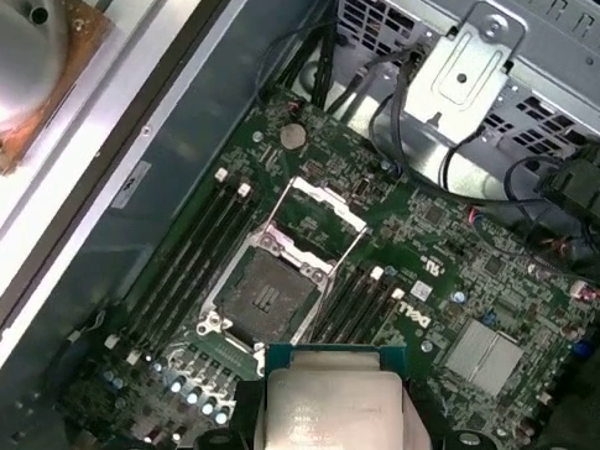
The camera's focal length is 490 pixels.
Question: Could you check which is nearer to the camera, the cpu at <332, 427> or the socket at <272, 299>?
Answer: The cpu

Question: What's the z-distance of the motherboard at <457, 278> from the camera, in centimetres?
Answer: Approx. 37.1 centimetres

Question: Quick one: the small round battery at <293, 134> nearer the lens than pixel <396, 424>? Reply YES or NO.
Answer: NO

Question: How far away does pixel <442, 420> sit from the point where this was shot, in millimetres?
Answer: Approx. 125 millimetres

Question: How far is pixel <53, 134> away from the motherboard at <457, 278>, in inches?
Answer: Approx. 13.6 inches

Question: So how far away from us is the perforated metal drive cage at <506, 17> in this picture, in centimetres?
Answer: Approx. 29.2 centimetres

